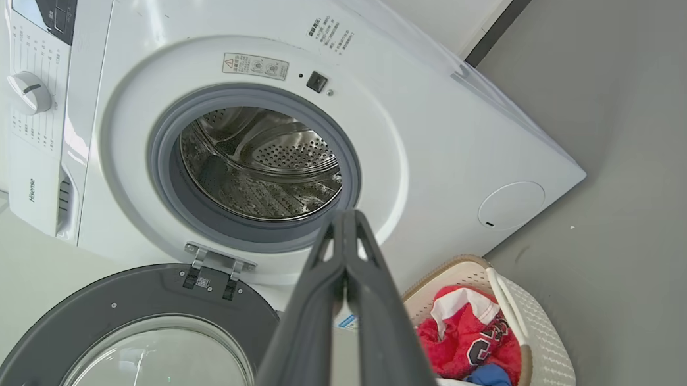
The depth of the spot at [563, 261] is 546 millimeters.
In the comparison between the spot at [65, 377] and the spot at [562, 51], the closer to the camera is the spot at [65, 377].
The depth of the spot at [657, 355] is 390 millimeters.
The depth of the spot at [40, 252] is 991 millimeters.
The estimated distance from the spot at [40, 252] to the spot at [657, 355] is 1492 millimeters.
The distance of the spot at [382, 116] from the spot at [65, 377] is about 605 millimeters.
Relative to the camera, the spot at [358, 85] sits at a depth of 429 millimeters.
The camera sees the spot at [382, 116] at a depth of 466 millimeters.
